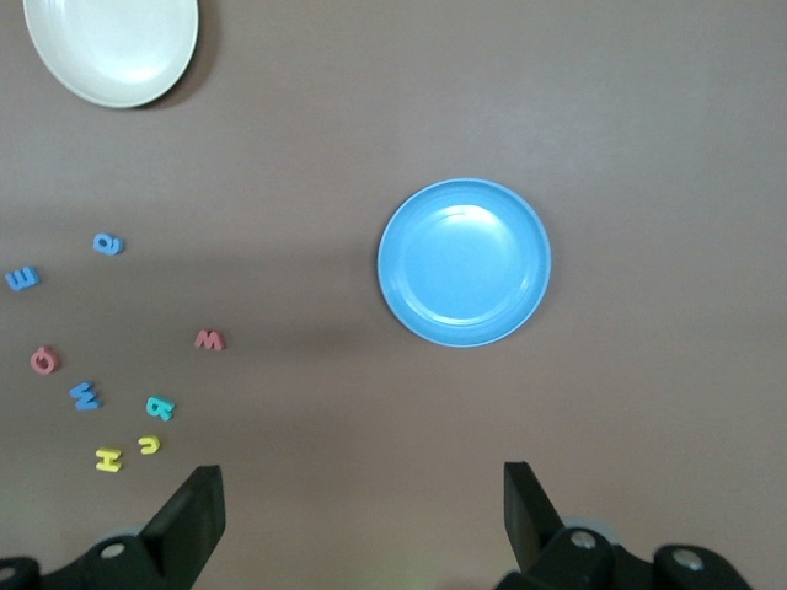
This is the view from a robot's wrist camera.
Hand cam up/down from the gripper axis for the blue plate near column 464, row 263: Up
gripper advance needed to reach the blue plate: 16.2 inches
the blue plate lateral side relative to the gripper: Right
